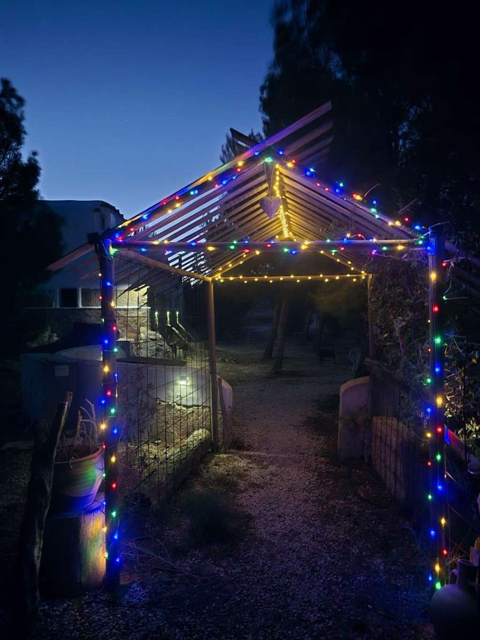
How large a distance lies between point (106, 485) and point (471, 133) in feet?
23.0

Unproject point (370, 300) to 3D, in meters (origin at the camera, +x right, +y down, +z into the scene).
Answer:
(1.78, -0.27, 6.31)

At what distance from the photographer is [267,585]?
3652mm

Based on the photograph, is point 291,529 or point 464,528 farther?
point 291,529

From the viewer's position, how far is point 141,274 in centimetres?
642

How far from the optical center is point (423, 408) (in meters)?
4.18

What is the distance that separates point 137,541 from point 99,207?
56.6 ft

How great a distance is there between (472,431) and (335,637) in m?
1.94

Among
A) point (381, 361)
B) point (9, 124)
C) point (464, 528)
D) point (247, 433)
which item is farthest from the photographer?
point (9, 124)

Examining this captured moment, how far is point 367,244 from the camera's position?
3.77 meters

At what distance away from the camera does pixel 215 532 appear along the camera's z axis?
14.6 feet

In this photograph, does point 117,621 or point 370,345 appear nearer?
point 117,621

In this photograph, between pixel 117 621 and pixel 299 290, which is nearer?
pixel 117 621

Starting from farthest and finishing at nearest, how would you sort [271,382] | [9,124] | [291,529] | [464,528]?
[271,382] → [9,124] → [291,529] → [464,528]

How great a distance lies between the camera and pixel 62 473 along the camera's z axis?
138 inches

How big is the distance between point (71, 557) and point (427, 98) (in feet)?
27.6

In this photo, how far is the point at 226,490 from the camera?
571 centimetres

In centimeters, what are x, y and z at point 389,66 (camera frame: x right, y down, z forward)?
(263, -446, 822)

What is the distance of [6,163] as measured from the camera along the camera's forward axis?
38.4ft

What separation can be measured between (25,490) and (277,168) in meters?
4.84

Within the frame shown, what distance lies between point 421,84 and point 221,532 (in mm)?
7515

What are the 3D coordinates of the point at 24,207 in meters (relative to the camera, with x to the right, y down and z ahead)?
(-5.62, -2.91, 12.29)

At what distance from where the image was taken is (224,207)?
4.51 metres
